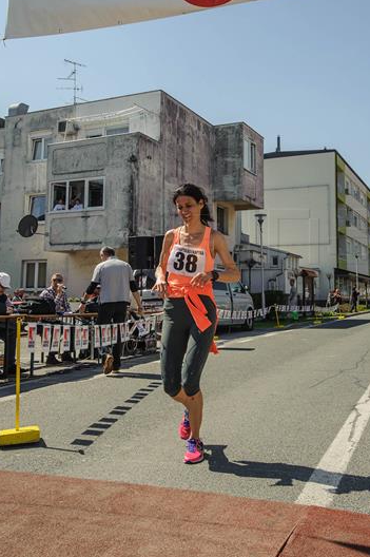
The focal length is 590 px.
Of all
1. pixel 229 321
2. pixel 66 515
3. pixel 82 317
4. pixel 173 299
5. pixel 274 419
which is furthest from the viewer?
pixel 229 321

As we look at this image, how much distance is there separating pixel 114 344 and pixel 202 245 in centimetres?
542

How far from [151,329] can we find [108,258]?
9.54ft

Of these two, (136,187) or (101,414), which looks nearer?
(101,414)

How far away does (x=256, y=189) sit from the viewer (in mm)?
35013

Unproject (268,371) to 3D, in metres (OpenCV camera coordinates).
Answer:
(1.35, 1.50, 9.64)

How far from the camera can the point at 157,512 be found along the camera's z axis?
3554 mm

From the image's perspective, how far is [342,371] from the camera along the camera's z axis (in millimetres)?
9563

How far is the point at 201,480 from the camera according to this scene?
415cm

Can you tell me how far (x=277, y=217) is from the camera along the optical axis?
5943 centimetres

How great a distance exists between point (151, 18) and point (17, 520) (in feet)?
13.2

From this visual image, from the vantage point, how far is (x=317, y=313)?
3511 centimetres

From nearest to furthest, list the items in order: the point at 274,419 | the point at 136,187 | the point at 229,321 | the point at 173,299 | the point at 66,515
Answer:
1. the point at 66,515
2. the point at 173,299
3. the point at 274,419
4. the point at 229,321
5. the point at 136,187

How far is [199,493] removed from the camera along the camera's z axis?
12.7 ft

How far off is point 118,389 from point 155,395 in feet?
2.34

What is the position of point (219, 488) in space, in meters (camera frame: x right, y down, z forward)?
(0.23, 1.37, 3.98)

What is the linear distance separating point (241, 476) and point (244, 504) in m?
0.60

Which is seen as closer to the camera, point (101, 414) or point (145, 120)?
point (101, 414)

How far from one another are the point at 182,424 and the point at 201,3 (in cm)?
356

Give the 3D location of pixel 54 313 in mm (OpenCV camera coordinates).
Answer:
(-2389, 633, 10998)

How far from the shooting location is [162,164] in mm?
27451

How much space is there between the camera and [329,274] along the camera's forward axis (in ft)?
185

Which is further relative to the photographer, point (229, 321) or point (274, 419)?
point (229, 321)
